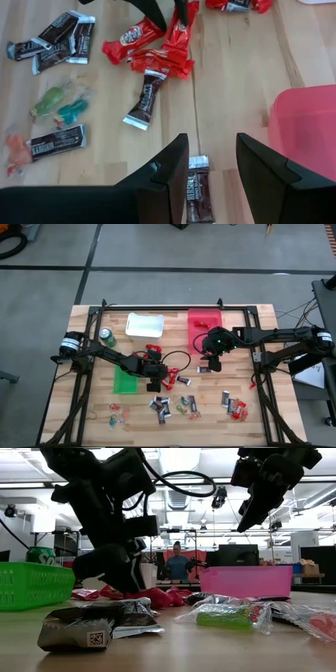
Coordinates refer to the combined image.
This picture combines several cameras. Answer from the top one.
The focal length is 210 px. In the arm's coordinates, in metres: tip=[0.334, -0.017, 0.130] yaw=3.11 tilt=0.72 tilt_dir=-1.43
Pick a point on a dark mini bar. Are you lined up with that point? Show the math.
Dark mini bar: pixel (198, 199)
Spot straight below the gripper: (223, 164)
Error right in the picture ≈ -0.029 m
Error up in the picture ≈ -0.037 m
Picture right, in the arm's axes = (cos(yaw), sin(yaw)) = (cos(3.11), sin(3.11)) = (-1.000, 0.032)
Picture up, in the arm's axes = (-sin(yaw), cos(yaw)) = (-0.032, -1.000)
Move = error right × picture right + error up × picture up = -0.029 × (-1.000, 0.032) + (-0.037) × (-0.032, -1.000) = (0.030, 0.036) m
Target = tip + move = (0.334, -0.017) + (0.030, 0.036) = (0.364, 0.019) m
Length of the move = √(0.030² + 0.036²) = 0.047 m
Lined up (within 0.02 m)? 0.047 ≥ 0.02, so no
